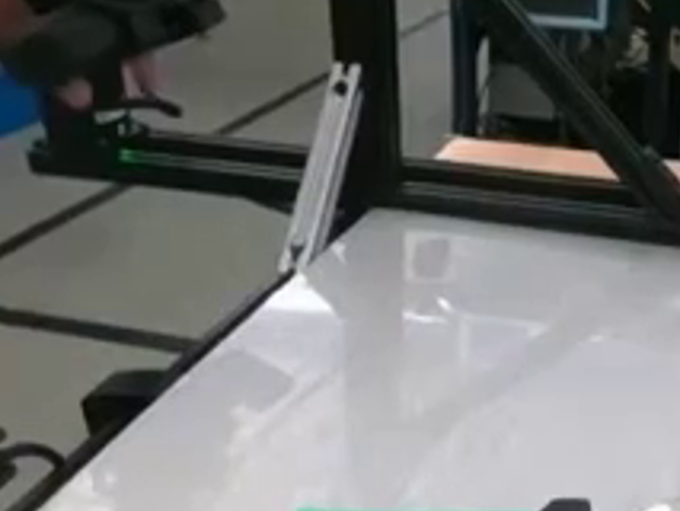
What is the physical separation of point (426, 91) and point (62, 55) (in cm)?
323.1

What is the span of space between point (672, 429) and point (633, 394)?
37 millimetres

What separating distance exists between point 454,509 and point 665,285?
0.26m

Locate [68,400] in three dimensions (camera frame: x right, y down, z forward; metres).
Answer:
(-0.539, 0.305, 2.284)

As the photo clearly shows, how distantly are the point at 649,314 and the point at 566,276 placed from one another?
71 millimetres

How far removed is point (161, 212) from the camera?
127.08 inches

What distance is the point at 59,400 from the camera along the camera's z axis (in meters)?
2.29

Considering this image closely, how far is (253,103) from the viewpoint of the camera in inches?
148.39

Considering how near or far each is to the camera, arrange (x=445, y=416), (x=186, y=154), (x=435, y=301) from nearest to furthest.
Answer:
1. (x=445, y=416)
2. (x=435, y=301)
3. (x=186, y=154)

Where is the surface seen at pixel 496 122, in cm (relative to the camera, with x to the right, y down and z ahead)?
(41.0, -34.3, 269.7)

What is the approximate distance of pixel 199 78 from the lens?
4042mm

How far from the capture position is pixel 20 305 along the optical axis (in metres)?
2.72

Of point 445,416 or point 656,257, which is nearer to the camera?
point 445,416

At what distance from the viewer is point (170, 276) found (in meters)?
2.82

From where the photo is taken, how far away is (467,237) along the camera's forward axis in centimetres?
70.3

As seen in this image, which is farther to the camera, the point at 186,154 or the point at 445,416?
the point at 186,154

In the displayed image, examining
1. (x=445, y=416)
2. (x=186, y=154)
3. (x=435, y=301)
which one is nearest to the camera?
(x=445, y=416)

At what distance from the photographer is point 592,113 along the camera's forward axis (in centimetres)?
67.2

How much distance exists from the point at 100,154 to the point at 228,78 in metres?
3.24

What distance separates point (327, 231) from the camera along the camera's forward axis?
705 millimetres

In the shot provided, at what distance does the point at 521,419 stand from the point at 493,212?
25.4 cm

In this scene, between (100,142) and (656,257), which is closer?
(656,257)

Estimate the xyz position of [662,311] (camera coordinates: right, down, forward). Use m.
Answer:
(0.190, 0.032, 0.591)
